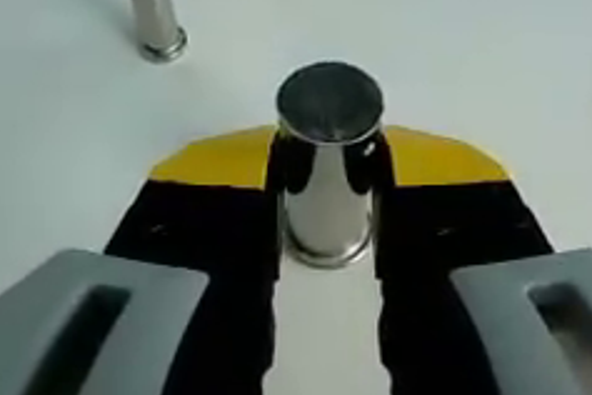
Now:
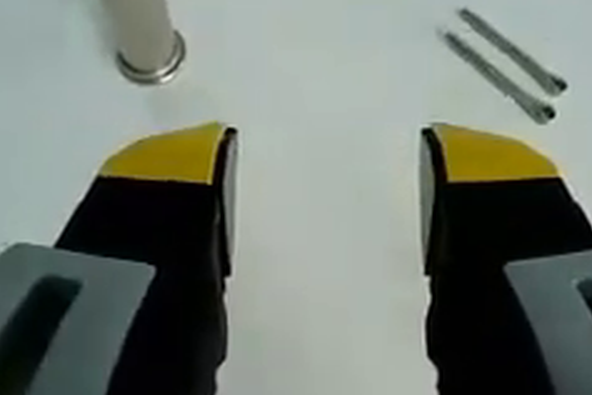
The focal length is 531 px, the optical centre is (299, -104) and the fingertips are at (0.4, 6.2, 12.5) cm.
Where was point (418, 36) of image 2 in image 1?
[582, 108]
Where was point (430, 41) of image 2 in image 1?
out of view
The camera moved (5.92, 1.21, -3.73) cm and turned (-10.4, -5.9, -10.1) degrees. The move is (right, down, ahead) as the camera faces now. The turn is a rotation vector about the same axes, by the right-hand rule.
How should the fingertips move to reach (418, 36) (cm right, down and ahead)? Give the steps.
Match in image 1: (582, 108)
Lens distortion: too large to triangulate
Depth ~ 19.2 cm
Right of the camera ~ 4.5 cm
Down from the camera ~ 5.2 cm
Offset = (right, down, depth) - fingertips = (4.5, 5.2, 19.2) - (0.4, 6.2, 12.5) = (4.1, -1.0, 6.7) cm
Is that point where the fingertips would close? no
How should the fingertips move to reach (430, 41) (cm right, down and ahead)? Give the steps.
Match in image 1: out of view, so can't triangulate
Depth ~ 19.1 cm
Right of the camera ~ 4.9 cm
Down from the camera ~ 5.4 cm
Offset = (right, down, depth) - fingertips = (4.9, 5.4, 19.1) - (0.4, 6.2, 12.5) = (4.5, -0.8, 6.6) cm
Is that point where the fingertips would close? no
